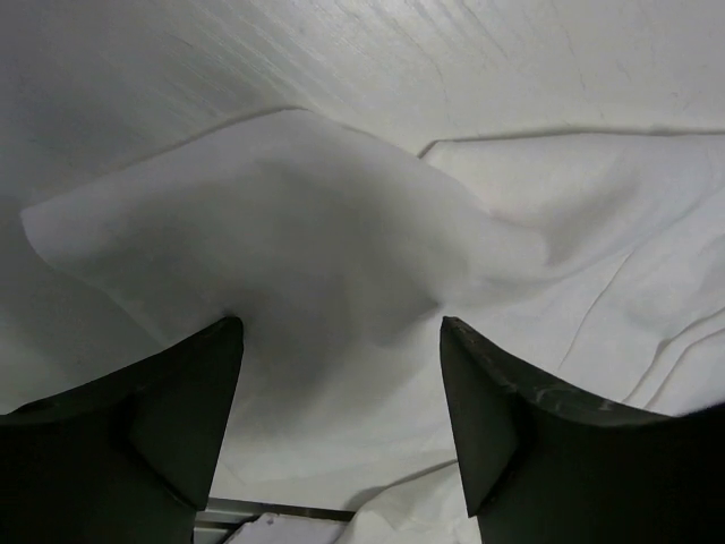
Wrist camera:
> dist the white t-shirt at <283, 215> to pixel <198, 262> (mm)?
My estimate is 28 mm.
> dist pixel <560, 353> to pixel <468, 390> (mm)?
My estimate is 126 mm.
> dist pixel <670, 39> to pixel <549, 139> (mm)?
My estimate is 41 mm.
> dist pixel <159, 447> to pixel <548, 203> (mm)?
My estimate is 137 mm.
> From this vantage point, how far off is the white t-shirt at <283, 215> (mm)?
The depth is 126 mm.
